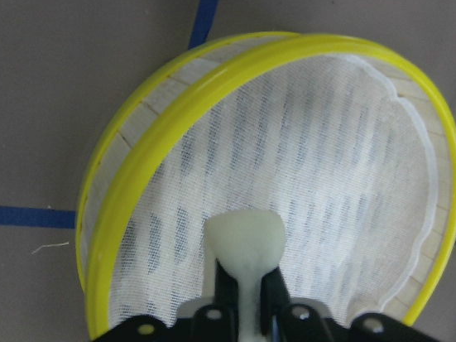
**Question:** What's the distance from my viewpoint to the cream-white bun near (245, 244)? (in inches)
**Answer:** Close to 5.5 in.

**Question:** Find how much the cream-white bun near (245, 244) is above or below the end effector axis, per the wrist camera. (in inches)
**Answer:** Jog 0.9 in up.

